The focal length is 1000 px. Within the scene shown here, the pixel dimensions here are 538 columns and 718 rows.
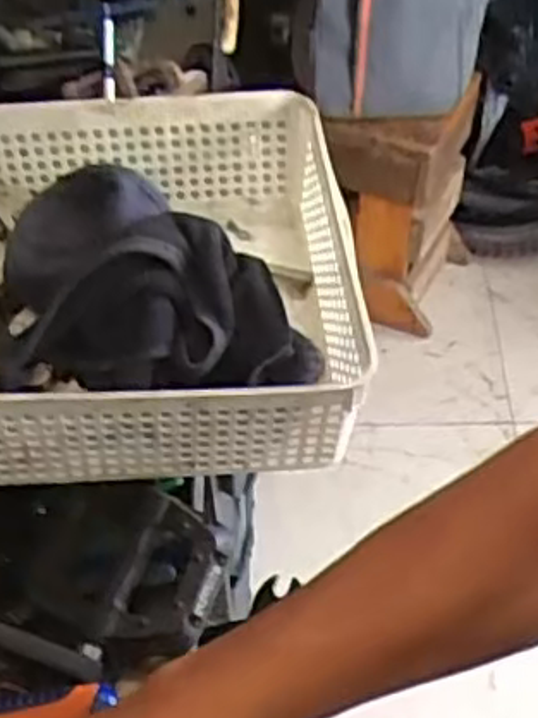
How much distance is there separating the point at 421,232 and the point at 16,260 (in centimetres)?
139.9

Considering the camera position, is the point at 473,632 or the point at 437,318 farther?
the point at 437,318

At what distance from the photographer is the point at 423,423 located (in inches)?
69.42

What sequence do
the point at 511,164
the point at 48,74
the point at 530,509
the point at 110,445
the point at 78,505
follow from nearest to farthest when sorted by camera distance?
1. the point at 530,509
2. the point at 110,445
3. the point at 78,505
4. the point at 48,74
5. the point at 511,164

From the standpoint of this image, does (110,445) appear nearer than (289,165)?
Yes

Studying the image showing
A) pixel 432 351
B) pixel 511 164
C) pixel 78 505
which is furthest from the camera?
pixel 511 164

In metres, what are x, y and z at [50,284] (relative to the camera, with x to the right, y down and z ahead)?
(-0.120, -0.040, 0.556)

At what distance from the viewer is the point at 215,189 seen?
693 millimetres

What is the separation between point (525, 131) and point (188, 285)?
174.1 cm

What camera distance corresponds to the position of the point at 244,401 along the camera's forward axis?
1.650 ft

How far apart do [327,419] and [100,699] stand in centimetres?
19.8

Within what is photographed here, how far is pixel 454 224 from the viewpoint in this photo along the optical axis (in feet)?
6.576

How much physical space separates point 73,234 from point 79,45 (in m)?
0.489

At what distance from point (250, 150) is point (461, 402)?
1.177 metres

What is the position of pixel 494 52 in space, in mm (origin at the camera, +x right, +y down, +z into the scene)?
(409, -549, 1917)

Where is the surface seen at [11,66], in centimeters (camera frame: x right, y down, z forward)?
(-23.3, -26.0, 94.5)

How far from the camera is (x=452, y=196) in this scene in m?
1.966

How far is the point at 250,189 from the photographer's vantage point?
0.697m

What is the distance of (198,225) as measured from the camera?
21.78 inches

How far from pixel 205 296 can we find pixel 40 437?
0.119 m

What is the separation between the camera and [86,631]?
55.4 centimetres

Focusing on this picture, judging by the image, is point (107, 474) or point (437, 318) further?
point (437, 318)

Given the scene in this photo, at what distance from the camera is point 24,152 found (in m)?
0.663
